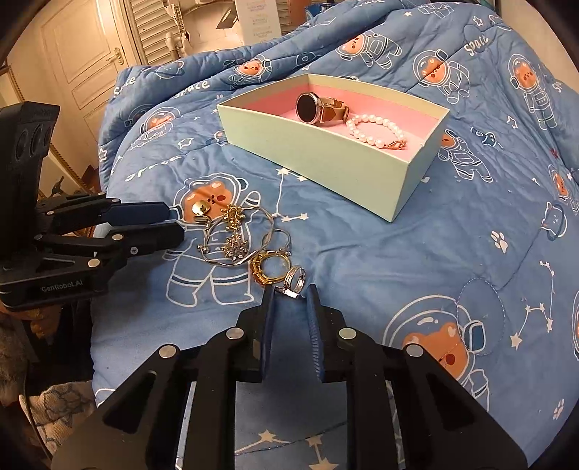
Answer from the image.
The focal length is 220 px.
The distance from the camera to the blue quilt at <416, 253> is 12.6 centimetres.
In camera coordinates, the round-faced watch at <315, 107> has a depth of 21.5 centimetres.
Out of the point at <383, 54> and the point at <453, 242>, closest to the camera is the point at <453, 242>.
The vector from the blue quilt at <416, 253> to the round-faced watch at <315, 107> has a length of 18.2 centimetres.
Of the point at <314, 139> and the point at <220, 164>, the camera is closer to the point at <314, 139>.
